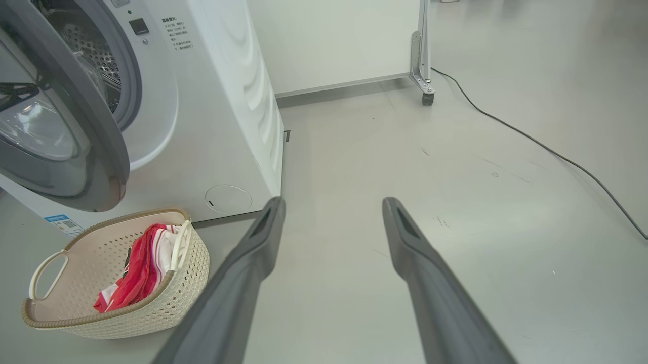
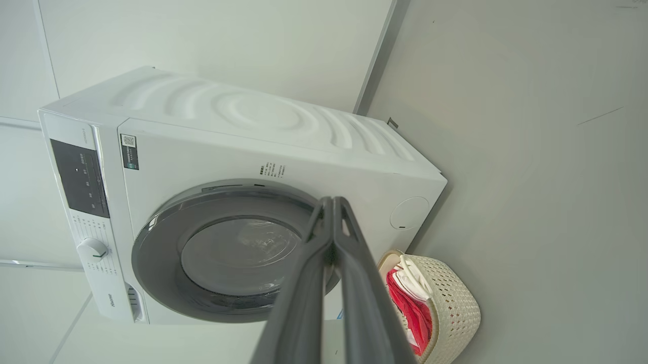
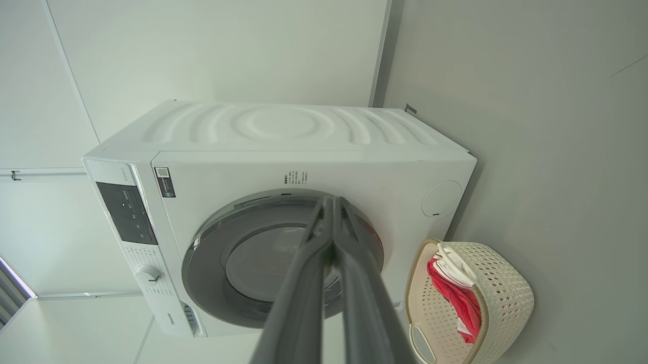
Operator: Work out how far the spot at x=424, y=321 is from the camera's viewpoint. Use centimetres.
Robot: 60.1 cm
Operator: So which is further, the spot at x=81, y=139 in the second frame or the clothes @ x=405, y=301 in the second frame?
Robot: the clothes @ x=405, y=301 in the second frame
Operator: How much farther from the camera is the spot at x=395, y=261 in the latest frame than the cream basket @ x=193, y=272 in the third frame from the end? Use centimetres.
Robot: 16.0 cm
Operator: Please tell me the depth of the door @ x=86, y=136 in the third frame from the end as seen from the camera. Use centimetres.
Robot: 30.0 cm
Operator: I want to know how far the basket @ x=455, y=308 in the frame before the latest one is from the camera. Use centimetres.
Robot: 46.2 cm
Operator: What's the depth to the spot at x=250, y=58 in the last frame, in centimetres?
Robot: 92.9 cm
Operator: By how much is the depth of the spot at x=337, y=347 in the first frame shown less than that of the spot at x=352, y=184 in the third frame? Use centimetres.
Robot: 7.4 cm
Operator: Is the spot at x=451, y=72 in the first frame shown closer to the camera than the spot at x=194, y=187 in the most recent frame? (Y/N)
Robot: N
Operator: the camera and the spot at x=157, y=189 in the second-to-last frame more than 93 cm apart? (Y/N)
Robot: N
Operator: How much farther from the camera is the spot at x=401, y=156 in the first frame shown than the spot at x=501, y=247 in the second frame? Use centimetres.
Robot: 30.8 cm
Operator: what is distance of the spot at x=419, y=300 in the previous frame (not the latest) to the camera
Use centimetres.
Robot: 50.6 cm
